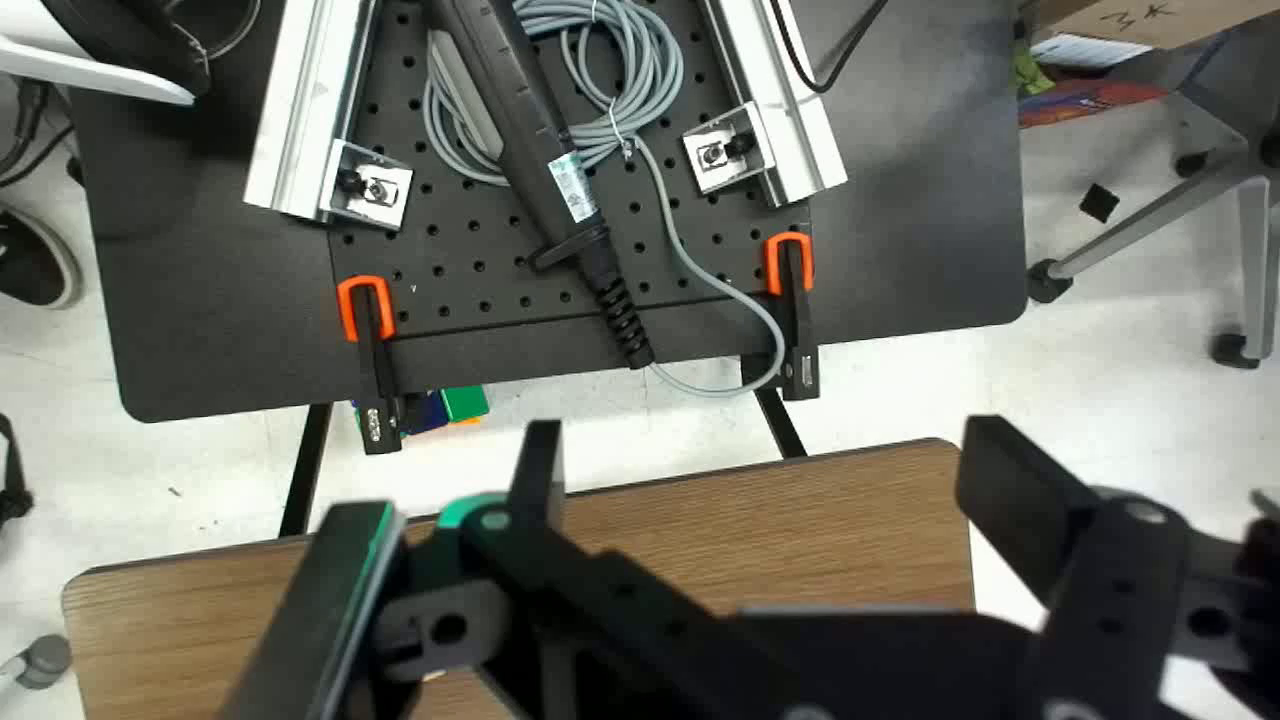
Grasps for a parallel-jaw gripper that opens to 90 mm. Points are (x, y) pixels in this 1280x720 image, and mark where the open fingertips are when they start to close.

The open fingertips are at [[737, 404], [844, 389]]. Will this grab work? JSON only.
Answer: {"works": false, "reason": "off_balance"}

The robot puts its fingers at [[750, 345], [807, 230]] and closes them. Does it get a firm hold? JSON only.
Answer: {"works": true}

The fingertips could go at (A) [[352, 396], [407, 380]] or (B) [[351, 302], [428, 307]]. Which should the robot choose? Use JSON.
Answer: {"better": "A", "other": "finger_hits_object"}

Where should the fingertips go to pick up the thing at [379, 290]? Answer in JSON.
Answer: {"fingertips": [[351, 366], [406, 358]]}

